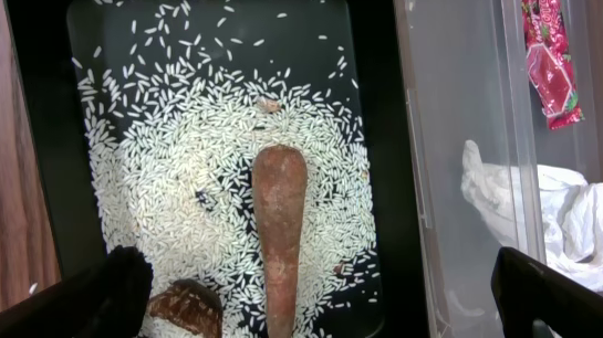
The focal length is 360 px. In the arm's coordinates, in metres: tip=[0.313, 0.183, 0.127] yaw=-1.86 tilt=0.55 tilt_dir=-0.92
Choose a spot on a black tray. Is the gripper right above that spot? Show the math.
Black tray: at (33, 106)
Spot straight below the gripper: (245, 190)
Error right in the image ≈ -0.104 m
Error up in the image ≈ 0.047 m
Image right, in the arm's axes = (cos(yaw), sin(yaw)) = (cos(-1.86), sin(-1.86)) = (-0.285, -0.958)
Image up, in the arm's axes = (-sin(yaw), cos(yaw)) = (0.958, -0.285)
Move = error right × image right + error up × image up = -0.104 × (-0.285, -0.958) + 0.047 × (0.958, -0.285) = (0.075, 0.086) m
Target = tip + move = (0.313, 0.183) + (0.075, 0.086) = (0.388, 0.269) m
Length of the move = √(0.075² + 0.086²) = 0.114 m
Lined up (within 0.02 m)? 0.114 ≥ 0.02, so no
